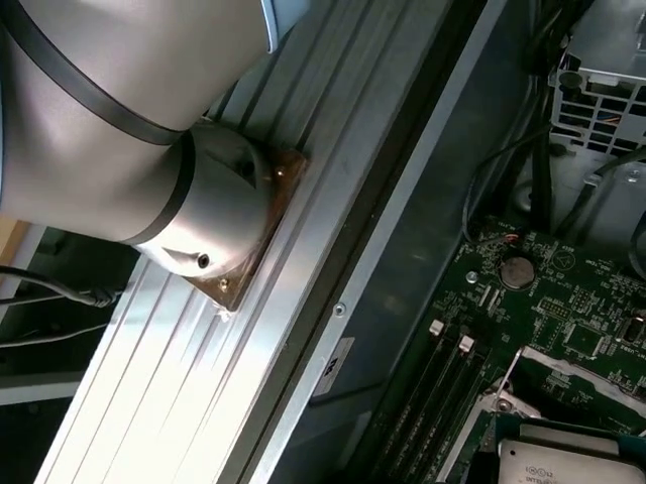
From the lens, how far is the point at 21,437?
1.151 ft
